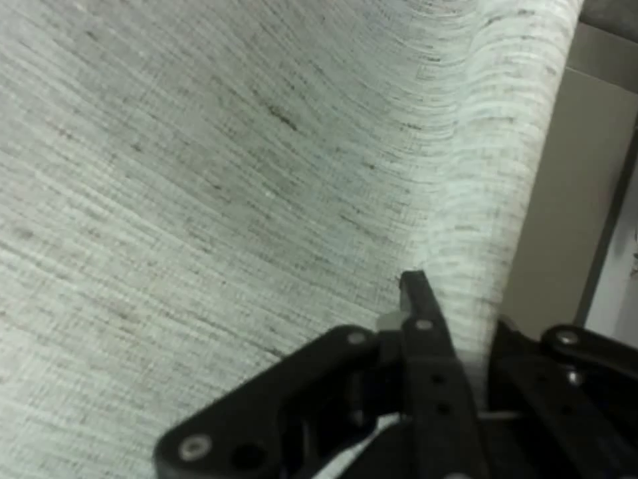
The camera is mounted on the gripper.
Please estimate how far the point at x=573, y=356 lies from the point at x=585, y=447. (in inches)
1.6
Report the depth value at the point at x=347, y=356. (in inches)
4.4
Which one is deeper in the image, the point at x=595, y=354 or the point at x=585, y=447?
point at x=595, y=354
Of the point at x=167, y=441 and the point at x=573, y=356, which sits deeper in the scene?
point at x=573, y=356
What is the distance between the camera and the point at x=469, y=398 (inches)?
3.6
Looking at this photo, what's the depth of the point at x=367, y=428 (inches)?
4.8
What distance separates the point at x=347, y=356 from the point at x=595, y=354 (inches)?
2.3
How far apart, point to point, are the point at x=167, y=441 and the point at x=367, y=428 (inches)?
2.1
